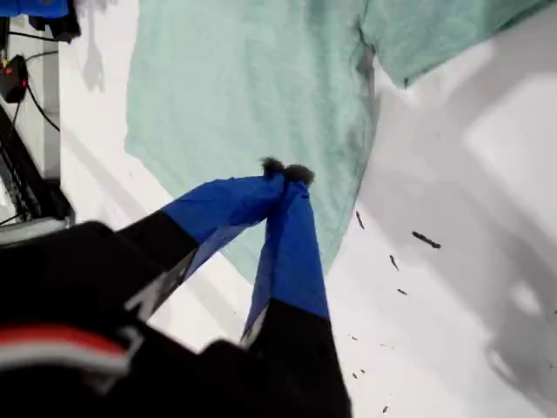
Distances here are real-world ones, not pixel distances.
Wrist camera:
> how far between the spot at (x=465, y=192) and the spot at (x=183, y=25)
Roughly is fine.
approximately 235 mm
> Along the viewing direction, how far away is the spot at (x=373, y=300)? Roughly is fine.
approximately 248 mm
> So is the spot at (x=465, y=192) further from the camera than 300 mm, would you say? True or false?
false
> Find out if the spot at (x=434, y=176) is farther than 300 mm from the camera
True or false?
false
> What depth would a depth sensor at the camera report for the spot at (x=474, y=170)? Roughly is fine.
approximately 197 mm
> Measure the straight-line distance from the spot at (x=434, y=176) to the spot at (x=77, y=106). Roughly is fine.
approximately 407 mm
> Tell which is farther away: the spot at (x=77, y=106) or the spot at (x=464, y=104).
the spot at (x=77, y=106)
